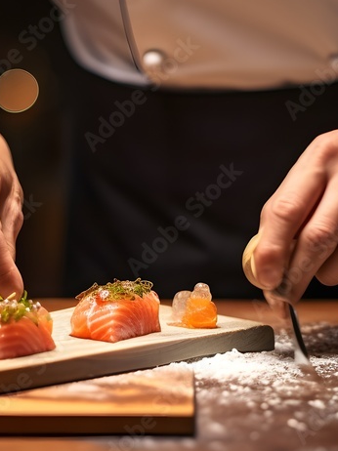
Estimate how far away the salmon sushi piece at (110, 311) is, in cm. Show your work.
Edges: (70, 319), (159, 319)
Actual size ≈ 4.7 cm
Size in pixels = 159 - 70 = 89 px
Focal length ≈ 1630 px
Depth = focal length · actual size / size in pixels = 1630 · 4.7 / 89 = 86.1 cm
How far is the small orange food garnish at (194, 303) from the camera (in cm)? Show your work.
Edges: (171, 306), (216, 306)
Actual size ≈ 2.4 cm
Size in pixels = 216 - 171 = 45 px
Depth = focal length · actual size / size in pixels = 1630 · 2.4 / 45 = 86.9 cm
